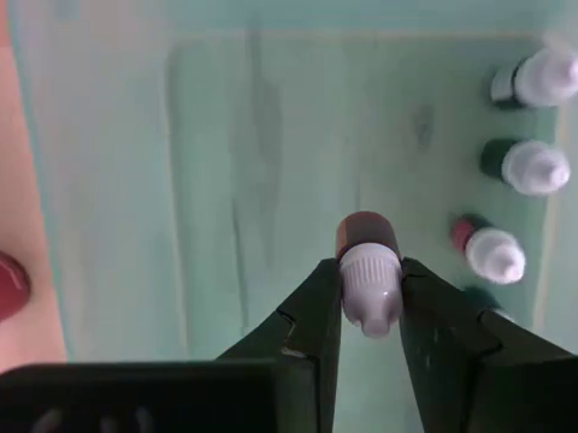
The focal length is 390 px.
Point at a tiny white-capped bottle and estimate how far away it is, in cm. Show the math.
Location: (535, 83)
Edge pixels: (539, 51), (543, 106)
Apparent size = sqrt((543 - 539)^2 + (106 - 51)^2) = 55 px
Real size ≈ 1.8 cm
Distance = focal length * real size / apparent size = 390 * 1.8 / 55 = 12.8 cm
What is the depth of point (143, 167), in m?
0.172
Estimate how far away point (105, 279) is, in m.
0.184
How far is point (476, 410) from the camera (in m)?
0.062
